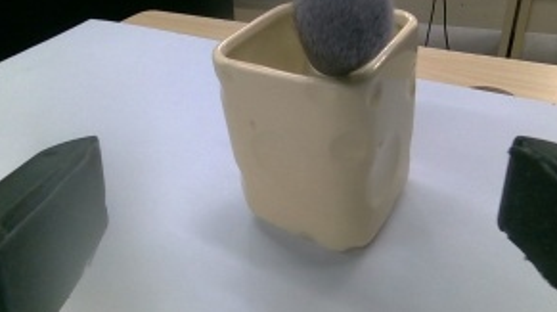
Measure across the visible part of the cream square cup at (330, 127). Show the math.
Physical size ~ 9.5 cm
Edge pixels: (227, 122), (410, 132)
Size in the image = sqrt((410 - 227)**2 + (132 - 122)**2) = 183 px
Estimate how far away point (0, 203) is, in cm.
6.4
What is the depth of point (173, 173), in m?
0.30
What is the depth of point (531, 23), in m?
1.27
